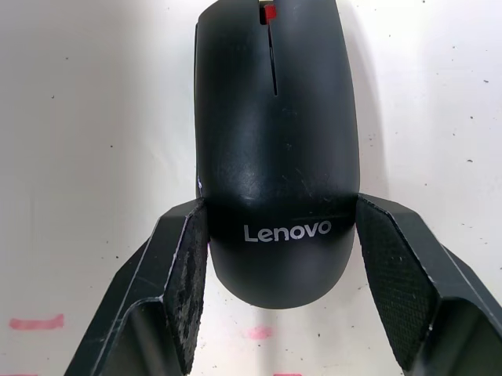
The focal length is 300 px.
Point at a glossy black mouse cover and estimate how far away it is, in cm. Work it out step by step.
Location: (278, 153)
Edge pixels: (197, 155), (357, 151)
Size in pixels = √((357 − 197)² + (155 − 151)²) = 160 px
Physical size ≈ 5.3 cm
Depth = focal length × physical size ÷ size in pixels = 300 × 5.3 ÷ 160 = 9.9 cm
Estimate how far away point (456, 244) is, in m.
0.125
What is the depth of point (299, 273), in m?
0.092
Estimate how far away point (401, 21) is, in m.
0.134
